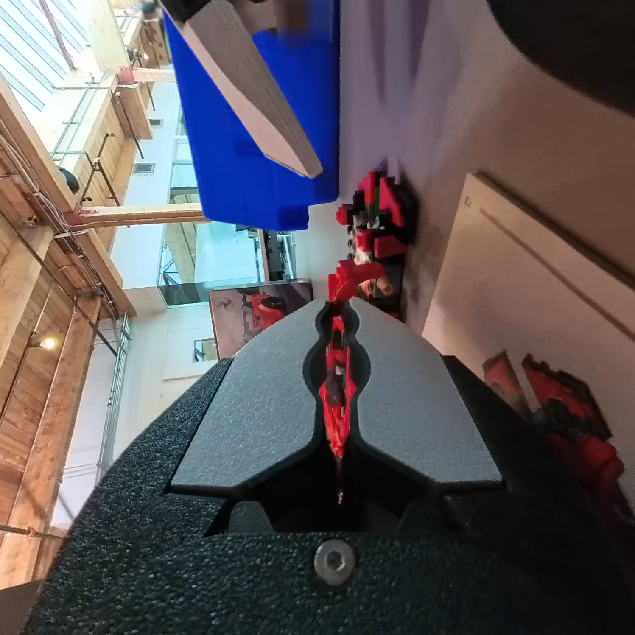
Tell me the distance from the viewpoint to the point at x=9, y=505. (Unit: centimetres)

358.6 centimetres

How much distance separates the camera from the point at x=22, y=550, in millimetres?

3323 millimetres

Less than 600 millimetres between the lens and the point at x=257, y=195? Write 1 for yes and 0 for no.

1

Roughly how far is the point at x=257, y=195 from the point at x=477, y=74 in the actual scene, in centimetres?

18.4 centimetres

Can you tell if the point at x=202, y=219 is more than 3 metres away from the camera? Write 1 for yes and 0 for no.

1

